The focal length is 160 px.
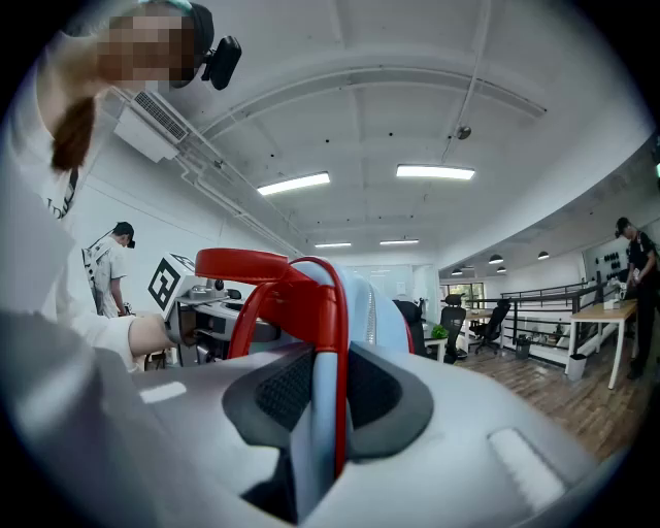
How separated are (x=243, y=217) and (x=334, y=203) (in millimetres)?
2418

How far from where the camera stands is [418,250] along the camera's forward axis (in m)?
5.509

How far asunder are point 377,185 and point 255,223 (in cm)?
298.9

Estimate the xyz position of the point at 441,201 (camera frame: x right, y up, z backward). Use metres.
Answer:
(3.166, 1.766, -3.689)

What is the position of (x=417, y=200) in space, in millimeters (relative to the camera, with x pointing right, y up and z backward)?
(2404, 1751, -3808)

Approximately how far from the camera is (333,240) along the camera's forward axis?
6.029m

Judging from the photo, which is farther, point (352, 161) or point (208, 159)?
point (352, 161)

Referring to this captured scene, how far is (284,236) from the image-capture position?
4.924m

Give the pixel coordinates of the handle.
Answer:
[242, 265]

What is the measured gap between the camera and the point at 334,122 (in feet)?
6.239

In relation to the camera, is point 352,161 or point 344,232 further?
point 344,232

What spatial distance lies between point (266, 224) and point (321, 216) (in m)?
1.767

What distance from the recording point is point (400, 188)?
134.50 inches

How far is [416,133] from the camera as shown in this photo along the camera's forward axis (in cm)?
191.8

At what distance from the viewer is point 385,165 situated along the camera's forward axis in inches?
108.49

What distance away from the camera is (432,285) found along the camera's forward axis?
5.324 m

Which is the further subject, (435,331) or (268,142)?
(268,142)

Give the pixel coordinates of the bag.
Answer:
(376,310)

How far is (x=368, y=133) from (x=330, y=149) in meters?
0.723
